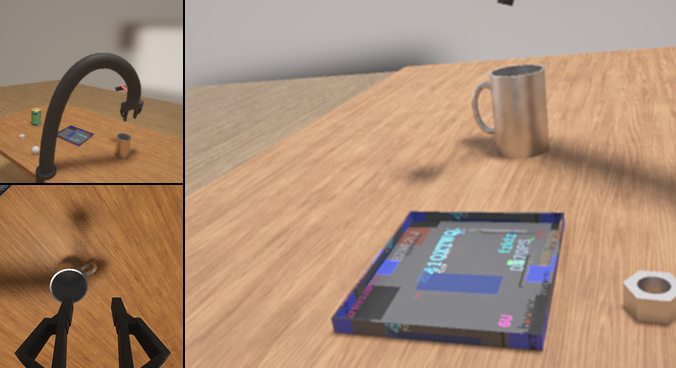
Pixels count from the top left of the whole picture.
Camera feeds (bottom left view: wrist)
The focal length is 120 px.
The camera depth at the mug located at (70, 280) is 36 cm.
Seen from the camera, the point at (135, 367) lies at a depth of 52 cm.
The actual distance between the point at (139, 232) and the mug located at (70, 280) is close to 25 cm.
Comparing the point at (139, 232) with the point at (151, 312), the object at greater depth is the point at (151, 312).
The point at (74, 257) and the point at (119, 244) sit about 14 cm from each other.
The real-world distance between the point at (151, 312) and the point at (164, 216) is approximately 32 cm.
Relative to the camera, the point at (164, 216) sits at a depth of 36 cm.
